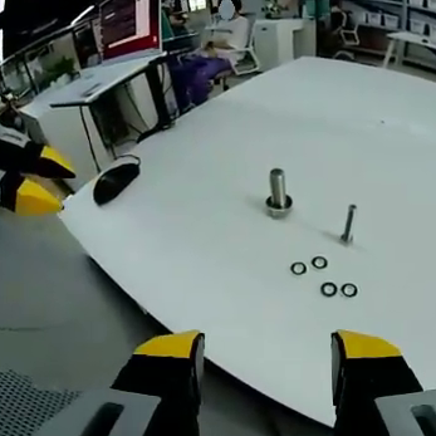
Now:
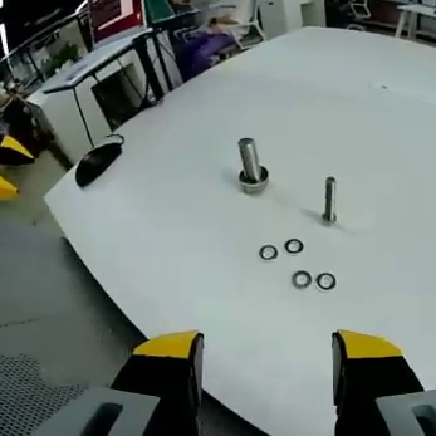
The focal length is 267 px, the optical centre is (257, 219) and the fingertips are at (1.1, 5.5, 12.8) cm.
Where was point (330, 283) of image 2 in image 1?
[352, 291]
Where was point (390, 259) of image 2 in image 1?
[398, 272]
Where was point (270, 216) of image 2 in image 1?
[295, 238]
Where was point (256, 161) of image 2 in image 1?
[283, 189]
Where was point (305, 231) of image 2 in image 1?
[328, 250]
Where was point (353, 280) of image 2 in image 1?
[370, 290]
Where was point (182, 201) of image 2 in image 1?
[211, 223]
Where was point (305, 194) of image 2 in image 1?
[325, 218]
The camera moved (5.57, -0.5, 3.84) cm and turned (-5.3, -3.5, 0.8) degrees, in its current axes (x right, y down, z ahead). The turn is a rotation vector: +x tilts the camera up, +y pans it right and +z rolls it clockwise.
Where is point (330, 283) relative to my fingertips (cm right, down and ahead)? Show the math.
In image 1: (352, 291)
Lens distortion: too large to triangulate
Depth by eye ≈ 23.6 cm
Right of the camera ≈ 6.7 cm
Down from the camera ≈ 5.9 cm
From the fingertips = (right, down, depth) − fingertips = (6.7, 5.9, 23.6) − (1.1, 5.5, 12.8) = (5.6, 0.4, 10.8) cm
Between the fingers? no
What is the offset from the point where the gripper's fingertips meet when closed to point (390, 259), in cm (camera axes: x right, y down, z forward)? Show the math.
In image 1: (398, 272)
Lens distortion: too large to triangulate
Depth by eye ≈ 23.8 cm
Right of the camera ≈ 13.0 cm
Down from the camera ≈ 3.9 cm
From the fingertips = (right, down, depth) − fingertips = (13.0, 3.9, 23.8) − (1.1, 5.5, 12.8) = (11.9, -1.6, 11.0) cm
Between the fingers? no
